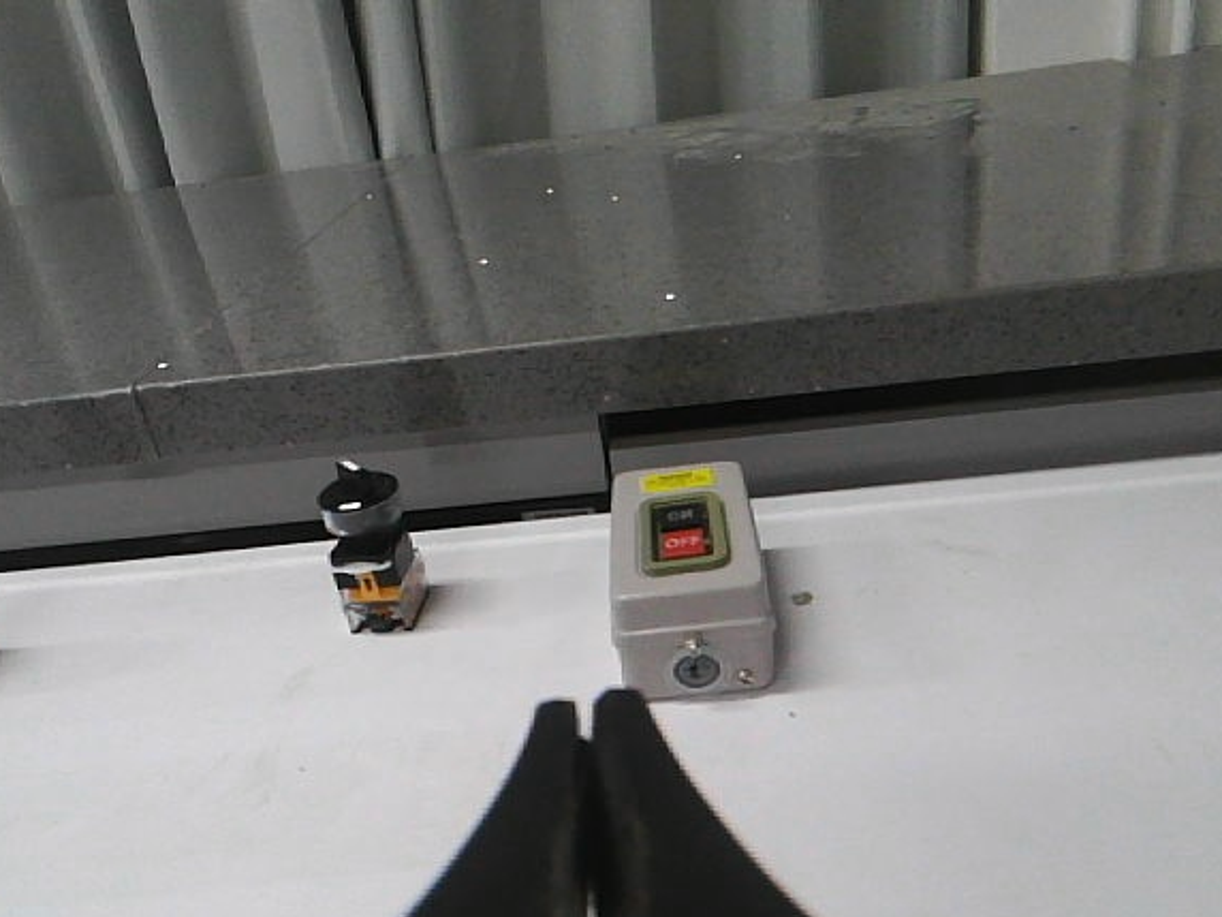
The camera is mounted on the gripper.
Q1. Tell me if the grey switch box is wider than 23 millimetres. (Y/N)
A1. Y

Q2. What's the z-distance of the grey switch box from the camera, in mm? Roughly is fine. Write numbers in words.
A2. three hundred seventy-five millimetres

